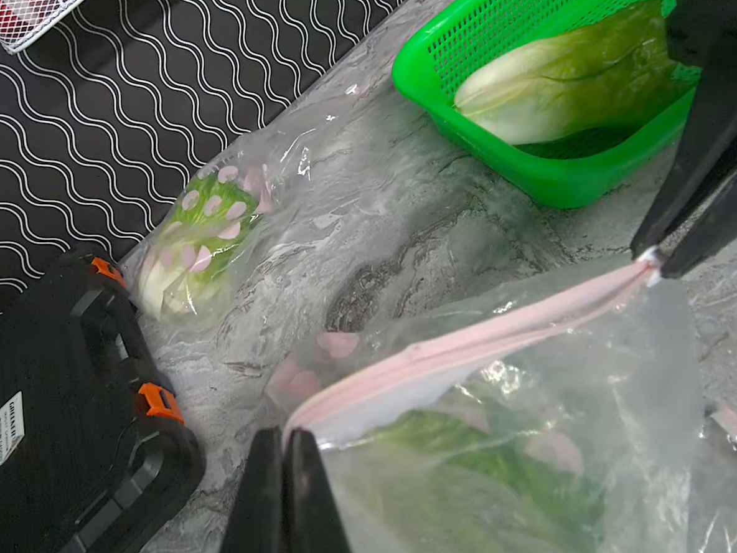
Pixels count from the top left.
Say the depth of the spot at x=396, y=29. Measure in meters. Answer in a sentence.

In camera coordinates, the spot at x=396, y=29 has a depth of 0.66 m.

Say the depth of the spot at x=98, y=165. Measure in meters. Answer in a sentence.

In camera coordinates, the spot at x=98, y=165 has a depth of 0.53 m.

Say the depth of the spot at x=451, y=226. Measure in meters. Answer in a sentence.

In camera coordinates, the spot at x=451, y=226 has a depth of 0.46 m.

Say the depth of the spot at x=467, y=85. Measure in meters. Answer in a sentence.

In camera coordinates, the spot at x=467, y=85 has a depth of 0.44 m.

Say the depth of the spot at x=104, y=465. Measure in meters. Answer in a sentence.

In camera coordinates, the spot at x=104, y=465 has a depth of 0.35 m.

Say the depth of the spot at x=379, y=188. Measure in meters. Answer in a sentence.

In camera coordinates, the spot at x=379, y=188 has a depth of 0.51 m.

